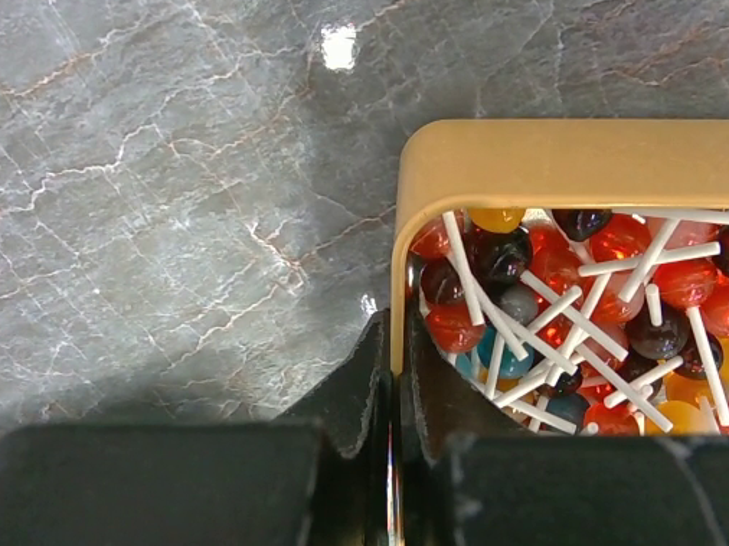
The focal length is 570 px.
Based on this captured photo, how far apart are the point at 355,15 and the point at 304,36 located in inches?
0.48

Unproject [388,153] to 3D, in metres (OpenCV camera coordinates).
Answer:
(0.006, -0.029, 0.136)

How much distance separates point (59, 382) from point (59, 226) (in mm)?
54

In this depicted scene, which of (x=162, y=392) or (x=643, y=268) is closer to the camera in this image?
(x=643, y=268)

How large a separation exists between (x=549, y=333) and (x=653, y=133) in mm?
54

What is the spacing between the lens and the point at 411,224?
9.8 cm

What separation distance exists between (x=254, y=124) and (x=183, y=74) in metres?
0.02

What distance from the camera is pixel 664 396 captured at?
0.15 meters

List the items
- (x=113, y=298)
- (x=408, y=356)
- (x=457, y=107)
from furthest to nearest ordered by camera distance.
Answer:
(x=113, y=298) > (x=457, y=107) > (x=408, y=356)

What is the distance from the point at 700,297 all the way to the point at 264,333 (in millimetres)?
115

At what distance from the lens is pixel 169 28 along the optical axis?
127 mm

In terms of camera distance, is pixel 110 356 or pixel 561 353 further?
pixel 110 356

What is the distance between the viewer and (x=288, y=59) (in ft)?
0.42

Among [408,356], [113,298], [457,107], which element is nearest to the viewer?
[408,356]

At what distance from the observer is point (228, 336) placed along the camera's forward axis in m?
0.17

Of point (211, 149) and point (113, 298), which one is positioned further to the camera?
point (113, 298)

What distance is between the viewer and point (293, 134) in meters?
0.14

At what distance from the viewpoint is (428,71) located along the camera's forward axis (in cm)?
12.6

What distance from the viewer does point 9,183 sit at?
0.15 m

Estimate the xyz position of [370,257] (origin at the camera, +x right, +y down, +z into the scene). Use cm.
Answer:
(0.2, -0.4, 15.0)

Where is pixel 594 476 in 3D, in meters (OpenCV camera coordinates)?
(0.013, 0.012, 0.032)

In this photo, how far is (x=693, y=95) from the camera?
12.3 centimetres

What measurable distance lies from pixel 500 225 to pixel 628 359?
54 mm
